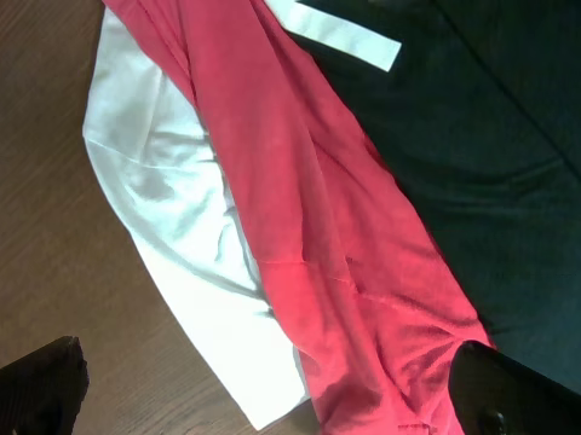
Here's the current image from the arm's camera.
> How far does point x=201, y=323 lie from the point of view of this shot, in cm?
25.0
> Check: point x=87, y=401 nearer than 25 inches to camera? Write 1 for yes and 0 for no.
1
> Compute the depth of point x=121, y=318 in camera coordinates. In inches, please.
10.1
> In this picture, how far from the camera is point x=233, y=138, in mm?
219
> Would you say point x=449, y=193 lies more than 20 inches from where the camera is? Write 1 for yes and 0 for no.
0
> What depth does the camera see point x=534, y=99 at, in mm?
202
